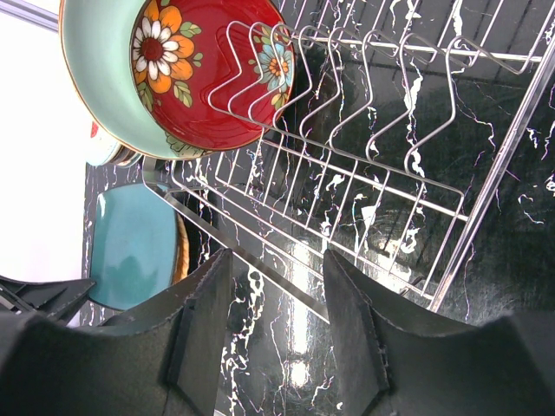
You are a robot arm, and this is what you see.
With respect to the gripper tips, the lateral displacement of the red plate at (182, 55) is 89 mm to the left.
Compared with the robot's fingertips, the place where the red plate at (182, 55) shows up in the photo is higher.
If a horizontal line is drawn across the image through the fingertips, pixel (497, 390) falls below it.
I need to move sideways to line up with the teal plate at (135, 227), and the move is 211 mm to the left.
